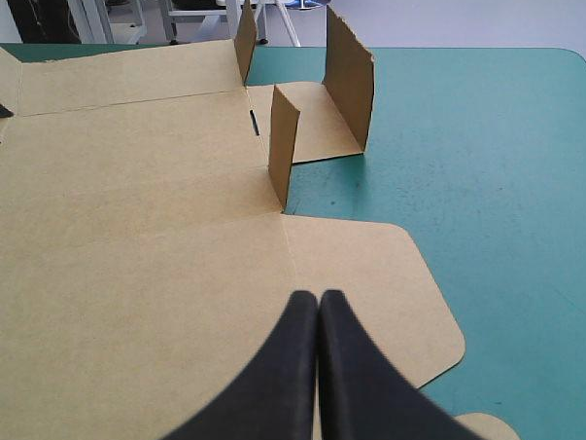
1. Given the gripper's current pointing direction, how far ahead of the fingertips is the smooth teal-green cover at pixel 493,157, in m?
Still 0.378 meters.
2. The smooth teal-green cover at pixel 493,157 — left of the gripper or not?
no
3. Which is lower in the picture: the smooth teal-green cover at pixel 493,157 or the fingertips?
In the picture, the fingertips appear lower than the smooth teal-green cover at pixel 493,157.
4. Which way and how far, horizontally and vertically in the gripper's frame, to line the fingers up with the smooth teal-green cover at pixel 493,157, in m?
Move the gripper 0.186 meters to the right and 0.063 meters down.
